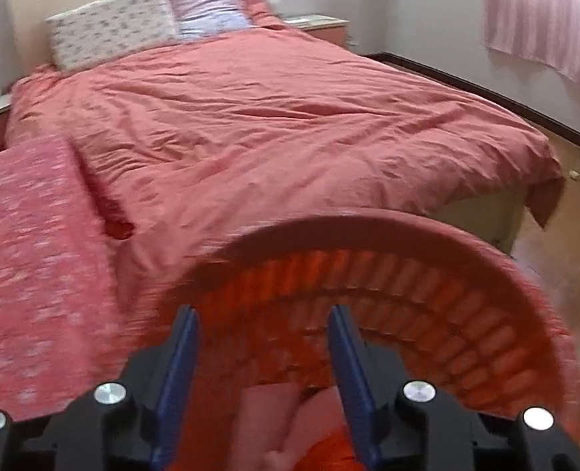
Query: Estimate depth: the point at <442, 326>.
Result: Approx. 12.6 inches.
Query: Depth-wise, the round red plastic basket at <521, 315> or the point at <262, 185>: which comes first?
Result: The round red plastic basket at <521, 315>.
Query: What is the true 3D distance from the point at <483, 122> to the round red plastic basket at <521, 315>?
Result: Approx. 36.2 inches.
